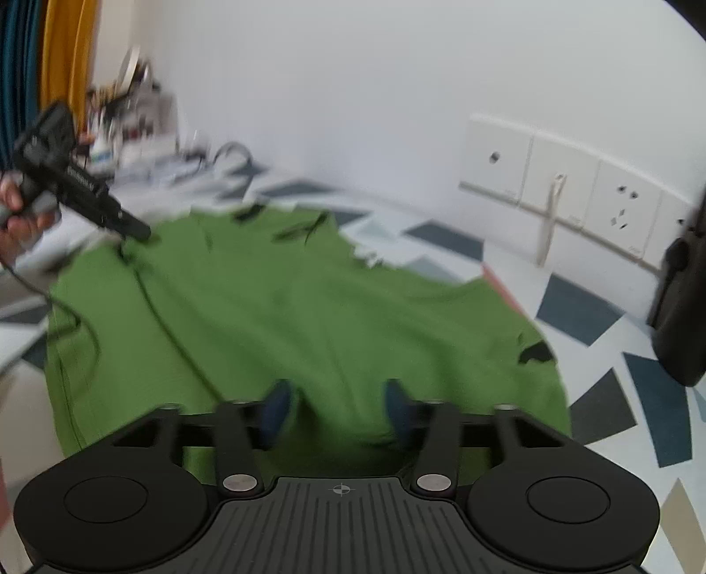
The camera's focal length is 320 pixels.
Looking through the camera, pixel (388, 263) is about 0.317 m away.
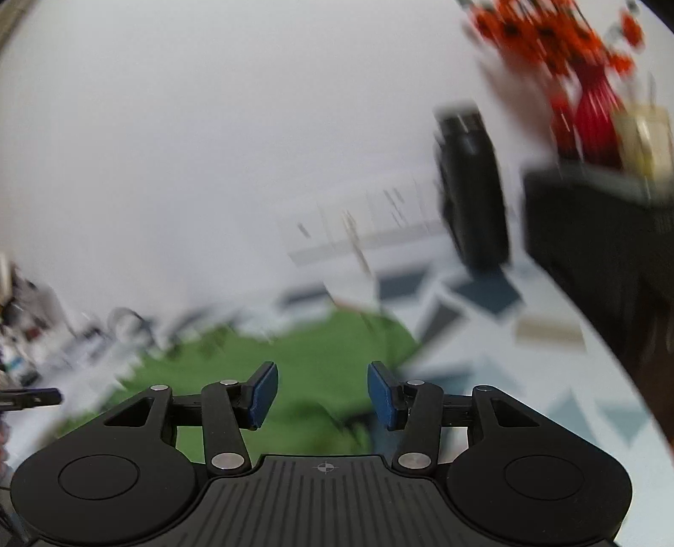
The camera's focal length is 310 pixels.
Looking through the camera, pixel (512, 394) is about 0.235 m away.
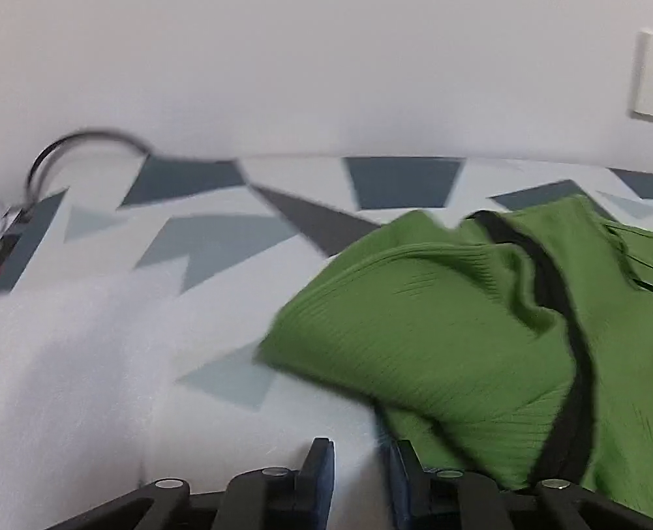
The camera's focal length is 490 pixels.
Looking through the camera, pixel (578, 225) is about 0.299 m away.
